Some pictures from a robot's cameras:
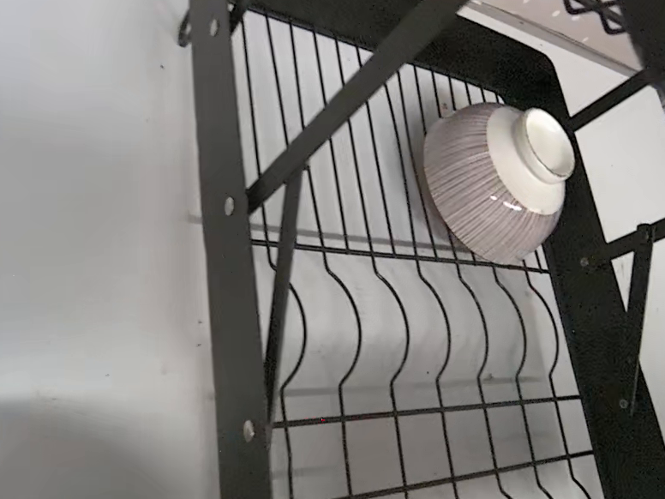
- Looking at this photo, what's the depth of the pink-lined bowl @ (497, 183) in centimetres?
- about 37.2 cm
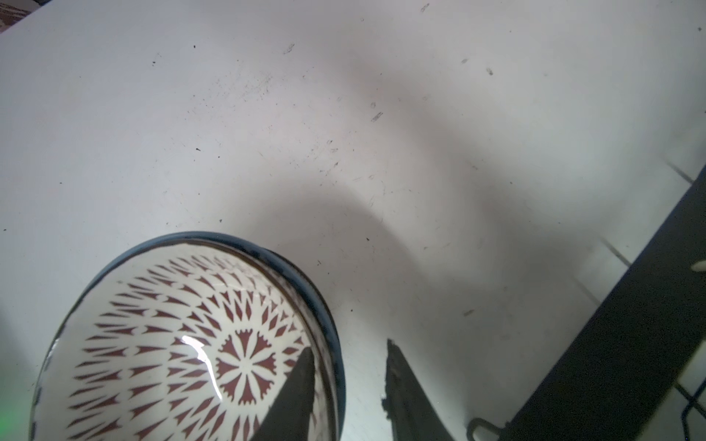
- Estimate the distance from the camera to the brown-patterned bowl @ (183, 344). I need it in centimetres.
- about 12.5 cm
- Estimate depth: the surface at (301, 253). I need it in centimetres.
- about 18.3 cm
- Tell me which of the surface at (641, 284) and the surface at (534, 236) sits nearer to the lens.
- the surface at (641, 284)
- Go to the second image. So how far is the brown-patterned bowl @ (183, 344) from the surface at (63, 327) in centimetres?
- about 4.5 cm
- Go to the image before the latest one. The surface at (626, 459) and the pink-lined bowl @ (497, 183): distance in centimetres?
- about 19.2 cm
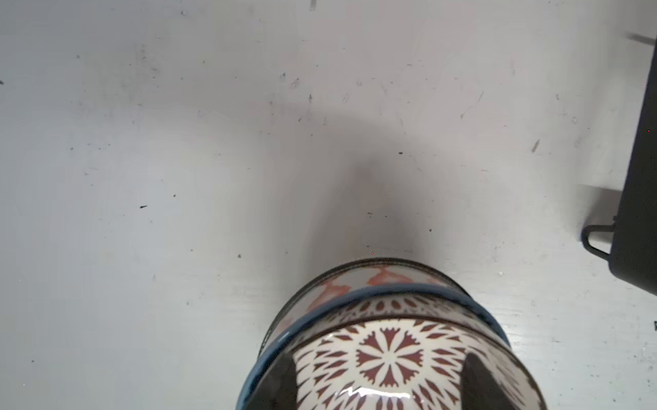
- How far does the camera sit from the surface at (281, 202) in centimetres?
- about 21.2 cm
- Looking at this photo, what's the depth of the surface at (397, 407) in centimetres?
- about 18.1 cm
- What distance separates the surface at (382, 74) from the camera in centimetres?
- about 19.7 cm
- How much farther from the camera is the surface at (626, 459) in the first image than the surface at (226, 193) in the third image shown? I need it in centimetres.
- 16.6 cm
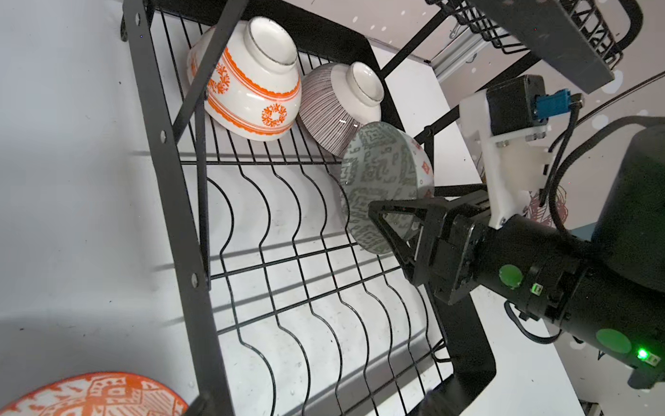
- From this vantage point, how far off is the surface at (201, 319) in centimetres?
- about 18.5 cm
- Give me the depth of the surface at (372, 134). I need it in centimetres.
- about 32.6 cm
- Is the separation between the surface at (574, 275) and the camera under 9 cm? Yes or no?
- no
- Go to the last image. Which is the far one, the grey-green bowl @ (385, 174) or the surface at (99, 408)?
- the grey-green bowl @ (385, 174)
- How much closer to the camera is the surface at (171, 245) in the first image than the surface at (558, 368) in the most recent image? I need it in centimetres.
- 27.9 cm
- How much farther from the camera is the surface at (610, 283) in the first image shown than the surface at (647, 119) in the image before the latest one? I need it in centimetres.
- 23.8 cm
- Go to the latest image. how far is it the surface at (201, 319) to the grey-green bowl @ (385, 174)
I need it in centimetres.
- about 20.7 cm
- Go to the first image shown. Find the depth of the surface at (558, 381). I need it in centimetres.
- about 41.9 cm
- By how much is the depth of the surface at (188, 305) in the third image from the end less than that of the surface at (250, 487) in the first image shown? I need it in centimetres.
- 10.8 cm
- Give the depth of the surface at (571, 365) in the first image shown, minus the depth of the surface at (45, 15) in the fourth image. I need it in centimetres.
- 17.8 cm
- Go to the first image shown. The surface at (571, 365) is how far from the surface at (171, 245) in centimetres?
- about 30.2 cm
